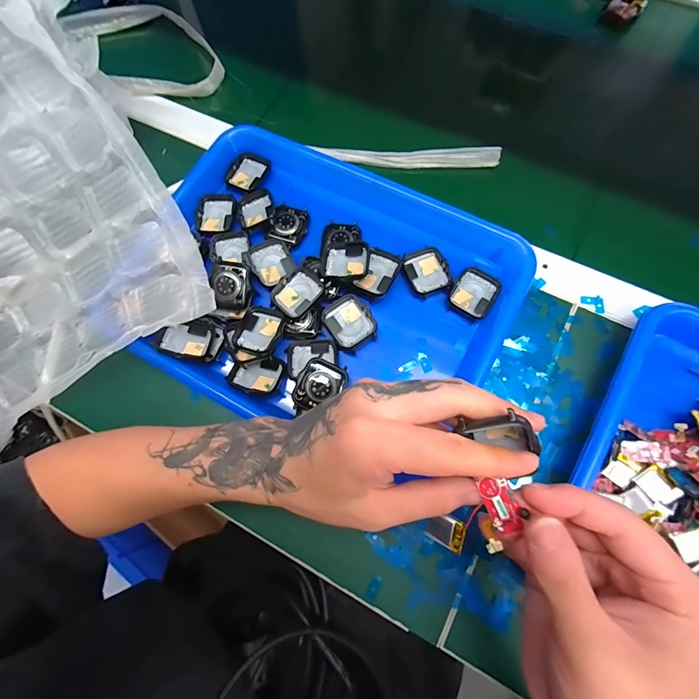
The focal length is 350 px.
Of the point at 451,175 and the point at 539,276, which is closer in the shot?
the point at 539,276

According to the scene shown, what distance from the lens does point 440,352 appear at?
30.7cm

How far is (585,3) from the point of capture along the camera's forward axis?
0.424 metres

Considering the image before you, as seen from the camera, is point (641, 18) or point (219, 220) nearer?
point (219, 220)

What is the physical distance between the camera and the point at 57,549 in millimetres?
231

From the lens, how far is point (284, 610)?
328mm

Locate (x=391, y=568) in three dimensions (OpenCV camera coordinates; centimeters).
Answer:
(3.3, 16.9, 26.6)

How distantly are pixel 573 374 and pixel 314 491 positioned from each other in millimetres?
247

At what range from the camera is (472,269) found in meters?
0.315

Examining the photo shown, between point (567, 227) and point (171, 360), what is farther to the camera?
point (567, 227)

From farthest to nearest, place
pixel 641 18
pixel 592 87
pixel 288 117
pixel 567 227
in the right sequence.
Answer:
pixel 288 117
pixel 592 87
pixel 641 18
pixel 567 227

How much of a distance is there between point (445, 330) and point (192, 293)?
217 mm

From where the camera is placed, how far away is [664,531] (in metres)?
0.226

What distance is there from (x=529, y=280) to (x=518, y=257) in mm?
23

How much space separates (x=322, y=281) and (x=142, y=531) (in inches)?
31.84

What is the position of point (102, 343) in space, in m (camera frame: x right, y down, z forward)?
(-0.209, -0.005, 0.293)

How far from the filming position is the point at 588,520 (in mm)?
157

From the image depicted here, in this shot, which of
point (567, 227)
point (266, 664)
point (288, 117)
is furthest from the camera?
point (288, 117)

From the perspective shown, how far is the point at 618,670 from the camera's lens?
0.140 m

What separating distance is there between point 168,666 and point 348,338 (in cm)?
29.9

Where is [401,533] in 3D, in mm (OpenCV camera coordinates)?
(41, 145, 273)

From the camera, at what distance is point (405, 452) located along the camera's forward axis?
0.152m

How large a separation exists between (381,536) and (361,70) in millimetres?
2664
